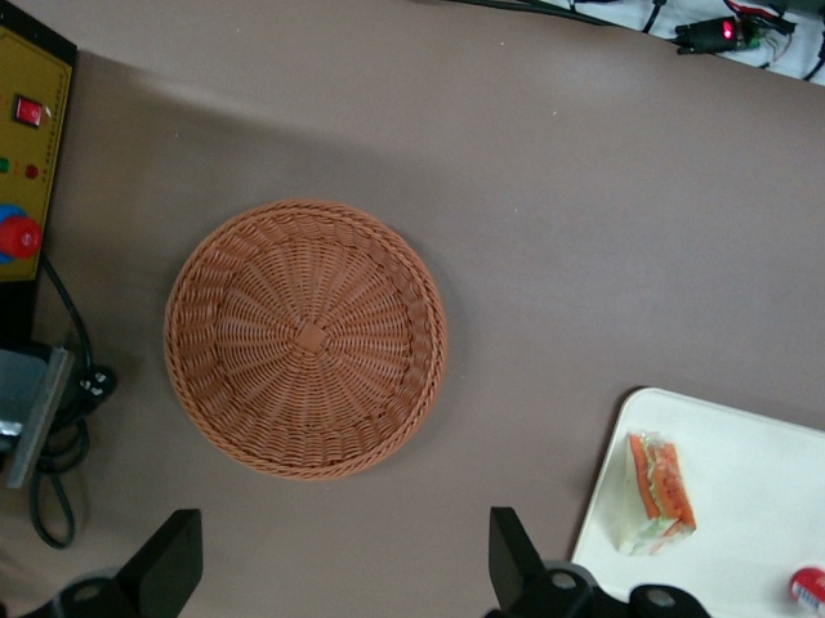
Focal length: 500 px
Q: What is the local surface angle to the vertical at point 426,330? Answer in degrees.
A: 33°
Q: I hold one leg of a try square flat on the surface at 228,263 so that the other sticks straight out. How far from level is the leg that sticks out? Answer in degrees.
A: 48°
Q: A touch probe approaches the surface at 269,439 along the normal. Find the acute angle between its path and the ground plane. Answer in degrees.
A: 51°
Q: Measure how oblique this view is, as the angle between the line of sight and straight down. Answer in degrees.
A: 5°
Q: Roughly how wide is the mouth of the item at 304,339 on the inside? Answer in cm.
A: 27.2 centimeters
